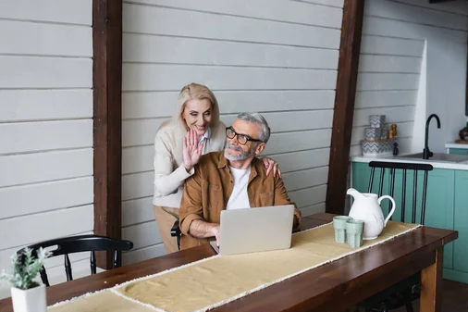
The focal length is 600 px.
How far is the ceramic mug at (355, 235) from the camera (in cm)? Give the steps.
Opposite edges: (355, 219), (352, 247)
Real span ≈ 12.3 cm
Span in pixels = √((355 − 352)² + (247 − 219)²) = 28 px
Distance from the camera = focal length × real span / span in pixels = 600 × 12.3 / 28 = 263.6 cm
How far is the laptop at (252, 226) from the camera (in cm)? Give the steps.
Opposite edges: (219, 232), (293, 226)
Real span ≈ 29.6 cm
Span in pixels = √((293 − 219)² + (232 − 226)²) = 74 px
Distance from the camera = focal length × real span / span in pixels = 600 × 29.6 / 74 = 240.0 cm
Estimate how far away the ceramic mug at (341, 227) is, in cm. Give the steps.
Opposite edges: (342, 215), (337, 242)
Real span ≈ 12.2 cm
Span in pixels = √((342 − 337)² + (242 − 215)²) = 27 px
Distance from the camera = focal length × real span / span in pixels = 600 × 12.2 / 27 = 271.1 cm
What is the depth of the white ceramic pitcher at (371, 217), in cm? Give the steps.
Opposite edges: (369, 192), (369, 240)
Real span ≈ 21.3 cm
Span in pixels = 240 − 192 = 48 px
Distance from the camera = focal length × real span / span in pixels = 600 × 21.3 / 48 = 266.2 cm
